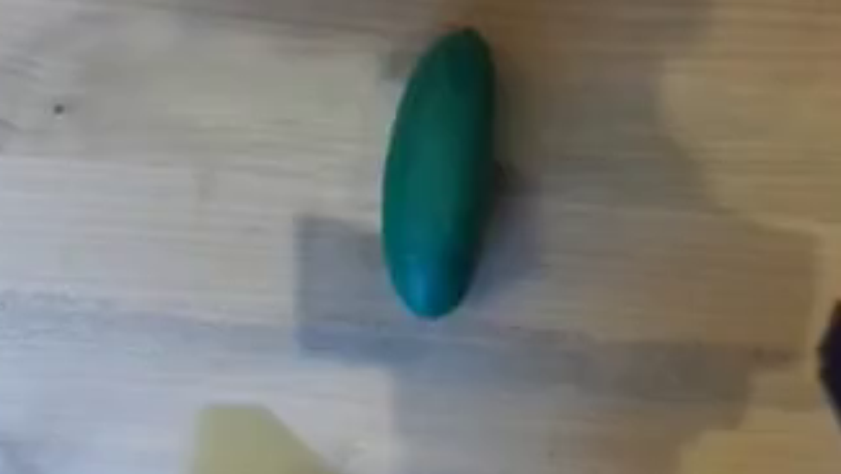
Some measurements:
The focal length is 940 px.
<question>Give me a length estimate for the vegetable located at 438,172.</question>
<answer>8.9 cm</answer>
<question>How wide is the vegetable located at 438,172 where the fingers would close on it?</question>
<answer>3.5 cm</answer>
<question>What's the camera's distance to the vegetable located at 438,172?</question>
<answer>28.6 cm</answer>
